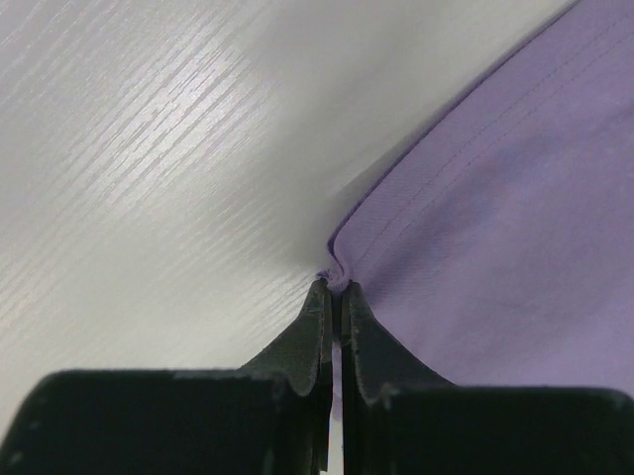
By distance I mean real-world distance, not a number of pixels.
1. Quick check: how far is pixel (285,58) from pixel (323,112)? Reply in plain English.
Somewhere around 2.0 cm.
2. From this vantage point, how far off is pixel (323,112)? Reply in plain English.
Estimated at 14.4 cm.
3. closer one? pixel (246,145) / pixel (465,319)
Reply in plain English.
The closer one is pixel (246,145).
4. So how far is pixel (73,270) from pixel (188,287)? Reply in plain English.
The distance is about 4.0 cm.
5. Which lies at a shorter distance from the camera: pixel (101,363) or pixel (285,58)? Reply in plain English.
I'd say pixel (285,58).
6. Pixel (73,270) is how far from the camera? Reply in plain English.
Somewhere near 15.7 cm.
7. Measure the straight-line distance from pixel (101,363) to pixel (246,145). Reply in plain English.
About 10.5 cm, straight-line.
